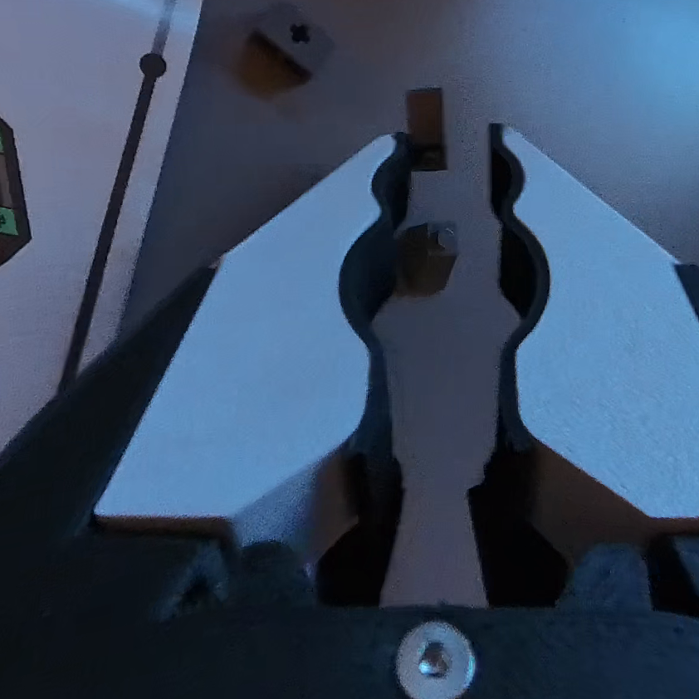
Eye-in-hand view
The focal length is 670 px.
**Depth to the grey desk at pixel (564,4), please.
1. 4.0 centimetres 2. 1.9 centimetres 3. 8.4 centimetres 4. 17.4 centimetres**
4

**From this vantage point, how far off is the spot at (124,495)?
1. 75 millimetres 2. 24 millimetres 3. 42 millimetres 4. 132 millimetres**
1

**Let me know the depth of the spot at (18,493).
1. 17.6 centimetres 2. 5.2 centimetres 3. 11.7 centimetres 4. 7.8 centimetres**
4

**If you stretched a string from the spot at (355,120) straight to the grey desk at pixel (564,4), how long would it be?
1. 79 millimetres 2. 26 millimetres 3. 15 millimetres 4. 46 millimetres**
1

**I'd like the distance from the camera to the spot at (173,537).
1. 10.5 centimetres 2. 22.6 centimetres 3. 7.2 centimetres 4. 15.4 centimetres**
3

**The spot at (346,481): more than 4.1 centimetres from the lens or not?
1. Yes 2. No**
1

